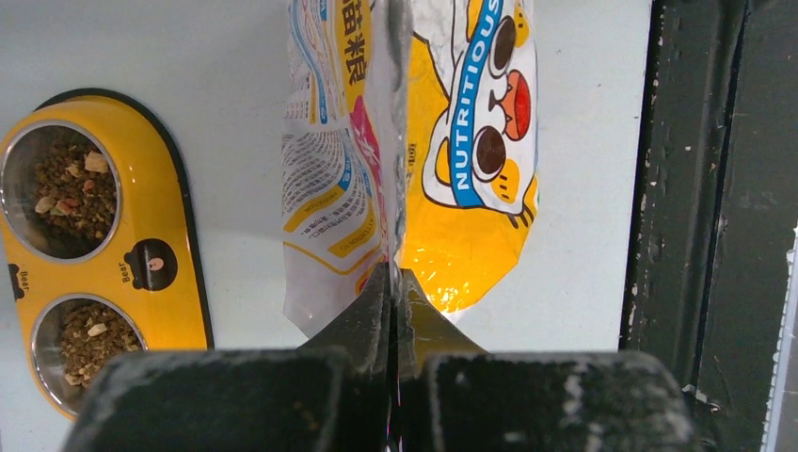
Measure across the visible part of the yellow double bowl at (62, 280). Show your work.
Real size ~ 18.6 cm
Edge pixels: (9, 268), (192, 230)
Size in pixels = sqrt((192 - 9)**2 + (268 - 230)**2) = 187 px
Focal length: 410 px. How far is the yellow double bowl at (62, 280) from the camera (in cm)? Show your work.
Depth = focal length * real size / size in pixels = 410 * 18.6 / 187 = 40.8 cm
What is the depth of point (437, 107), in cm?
15.8
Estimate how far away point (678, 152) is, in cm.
34.0
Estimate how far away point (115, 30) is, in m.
0.409
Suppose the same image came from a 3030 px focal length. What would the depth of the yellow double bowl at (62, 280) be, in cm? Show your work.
Depth = focal length * real size / size in pixels = 3030 * 18.6 / 187 = 301.4 cm
